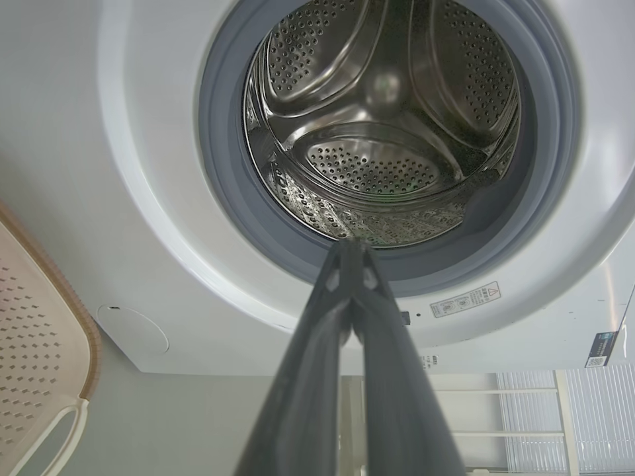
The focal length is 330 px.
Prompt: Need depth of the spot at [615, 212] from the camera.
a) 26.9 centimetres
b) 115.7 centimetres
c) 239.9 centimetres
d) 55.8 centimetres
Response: a) 26.9 centimetres

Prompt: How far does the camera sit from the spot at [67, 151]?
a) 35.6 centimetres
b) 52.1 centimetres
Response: a) 35.6 centimetres

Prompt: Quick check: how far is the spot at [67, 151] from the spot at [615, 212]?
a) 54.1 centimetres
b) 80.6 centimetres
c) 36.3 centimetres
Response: a) 54.1 centimetres

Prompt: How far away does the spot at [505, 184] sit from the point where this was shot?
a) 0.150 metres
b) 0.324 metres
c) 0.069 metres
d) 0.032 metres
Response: b) 0.324 metres

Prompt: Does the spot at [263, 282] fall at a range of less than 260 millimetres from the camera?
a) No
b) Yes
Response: a) No

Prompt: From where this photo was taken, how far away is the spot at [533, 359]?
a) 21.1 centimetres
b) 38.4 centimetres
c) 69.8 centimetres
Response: b) 38.4 centimetres

